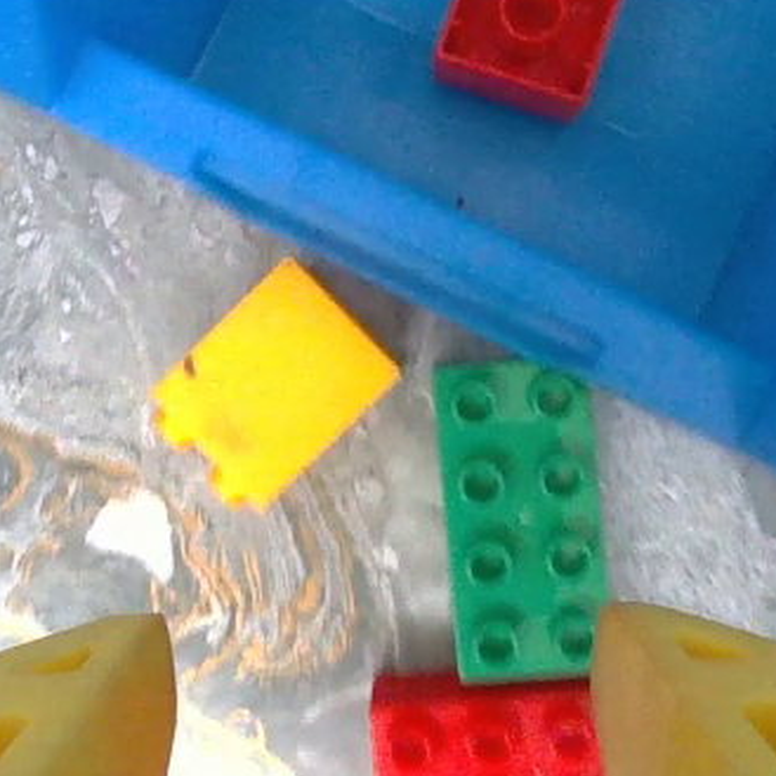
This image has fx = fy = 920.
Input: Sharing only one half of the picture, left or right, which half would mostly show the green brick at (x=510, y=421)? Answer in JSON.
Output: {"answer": "right"}
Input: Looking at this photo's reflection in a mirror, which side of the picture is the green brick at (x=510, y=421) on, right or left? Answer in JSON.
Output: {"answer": "left"}
